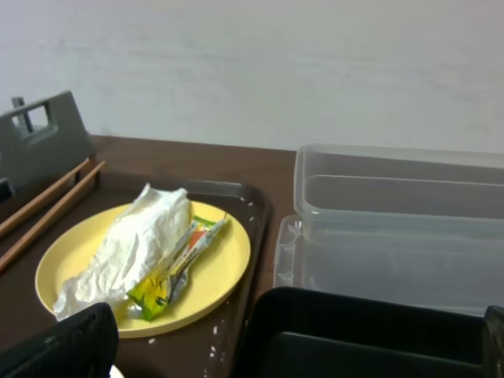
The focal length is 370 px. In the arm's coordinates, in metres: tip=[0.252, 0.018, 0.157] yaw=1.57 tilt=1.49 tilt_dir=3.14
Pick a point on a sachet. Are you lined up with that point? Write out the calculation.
Sachet: pixel (178, 273)
Going straight down, the gripper lands: below the image
Gap right in the image: about -0.101 m
Gap up in the image: about 0.189 m
Image right, in the arm's axes = (cos(yaw), sin(yaw)) = (cos(1.57), sin(1.57)) = (0.001, 1.000)
Image up, in the arm's axes = (-sin(yaw), cos(yaw)) = (-1.000, 0.001)
Move = gap right * image right + gap up * image up = -0.101 * (0.001, 1.000) + 0.189 * (-1.000, 0.001) = (-0.189, -0.101) m
Target = tip + move = (0.252, 0.018) + (-0.189, -0.101) = (0.063, -0.083) m
Distance to move = sqrt((-0.189)^2 + (-0.101)^2) = 0.214 m
Lined up (within 0.02 m)? 0.214 >= 0.02, so no
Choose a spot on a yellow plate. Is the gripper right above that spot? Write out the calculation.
Yellow plate: pixel (228, 267)
Going straight down, the gripper lands: below the image
Gap right in the image: about -0.060 m
Gap up in the image: about 0.210 m
Image right, in the arm's axes = (cos(yaw), sin(yaw)) = (cos(1.57), sin(1.57)) = (0.001, 1.000)
Image up, in the arm's axes = (-sin(yaw), cos(yaw)) = (-1.000, 0.001)
Move = gap right * image right + gap up * image up = -0.060 * (0.001, 1.000) + 0.210 * (-1.000, 0.001) = (-0.210, -0.060) m
Target = tip + move = (0.252, 0.018) + (-0.210, -0.060) = (0.042, -0.042) m
Distance to move = sqrt((-0.210)^2 + (-0.060)^2) = 0.218 m
Lined up (within 0.02 m)? 0.218 >= 0.02, so no
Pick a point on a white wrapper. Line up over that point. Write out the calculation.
White wrapper: pixel (132, 243)
Going straight down, the gripper lands: below the image
Gap right in the image: about -0.148 m
Gap up in the image: about 0.211 m
Image right, in the arm's axes = (cos(yaw), sin(yaw)) = (cos(1.57), sin(1.57)) = (0.001, 1.000)
Image up, in the arm's axes = (-sin(yaw), cos(yaw)) = (-1.000, 0.001)
Move = gap right * image right + gap up * image up = -0.148 * (0.001, 1.000) + 0.211 * (-1.000, 0.001) = (-0.211, -0.148) m
Target = tip + move = (0.252, 0.018) + (-0.211, -0.148) = (0.041, -0.130) m
Distance to move = sqrt((-0.211)^2 + (-0.148)^2) = 0.258 m
Lined up to begin with (within 0.02 m)? 0.258 >= 0.02, so no
